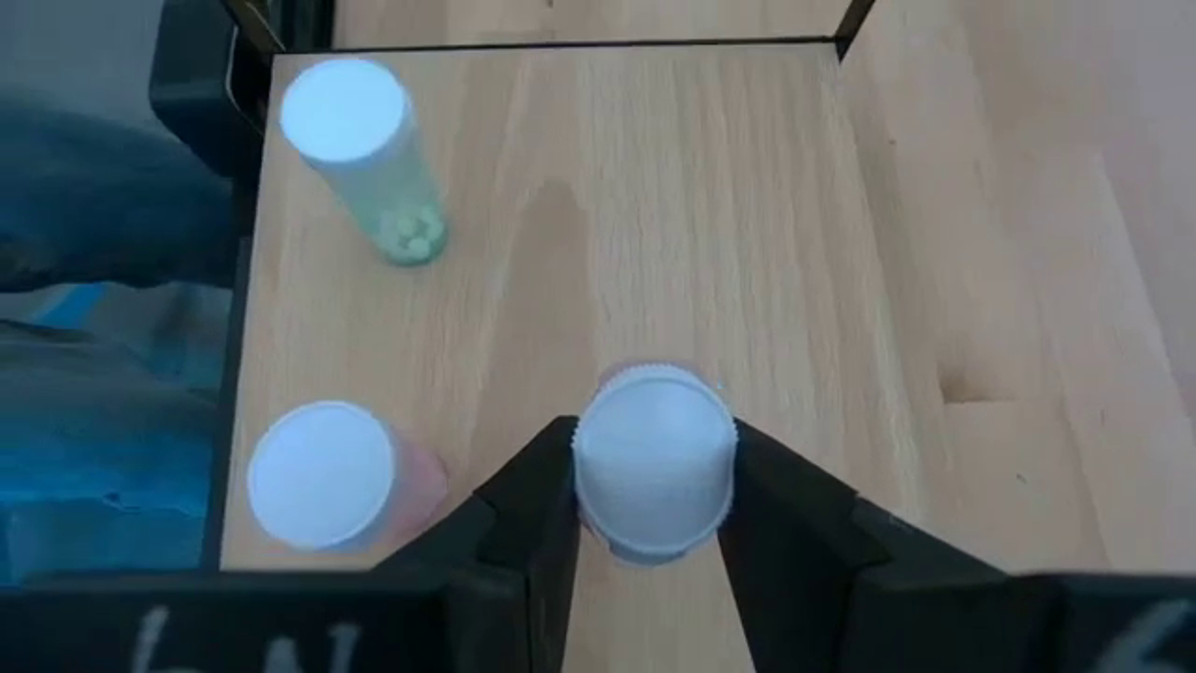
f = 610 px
Q: Before I do anything, I need to know how wide the green-filled bottle located at (365, 159) is.
A: Approximately 1.0 inches
Q: Estimate the distance that separates the pinkish white-capped bottle located at (327, 477) and the green-filled bottle located at (365, 159).
A: Approximately 2.6 inches
